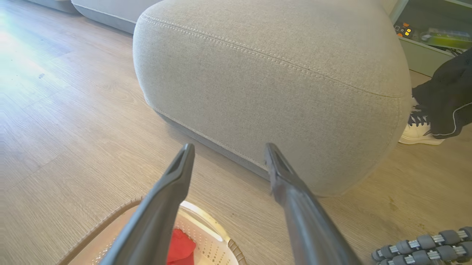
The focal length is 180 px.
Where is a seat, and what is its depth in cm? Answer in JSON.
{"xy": [276, 73], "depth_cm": 26.7}
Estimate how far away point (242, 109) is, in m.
0.321
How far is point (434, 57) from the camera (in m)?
1.059
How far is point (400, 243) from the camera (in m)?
0.287
